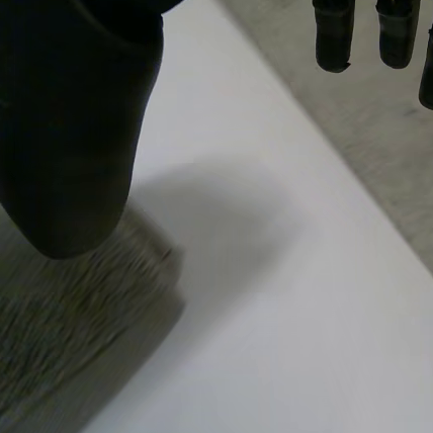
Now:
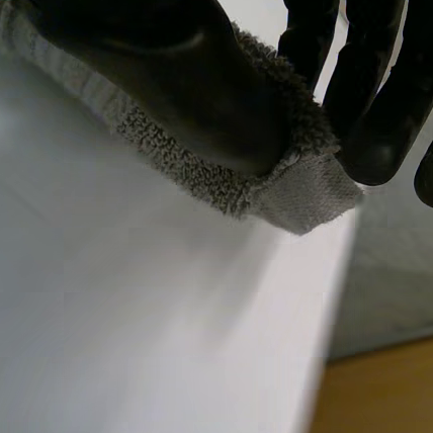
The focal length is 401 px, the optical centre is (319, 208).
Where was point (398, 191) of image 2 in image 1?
out of view
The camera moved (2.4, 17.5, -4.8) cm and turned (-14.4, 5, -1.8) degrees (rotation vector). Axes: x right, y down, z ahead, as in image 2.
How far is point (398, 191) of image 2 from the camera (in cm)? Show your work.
Match in image 1: out of view, so can't triangulate
Depth by eye ≈ 73.3 cm
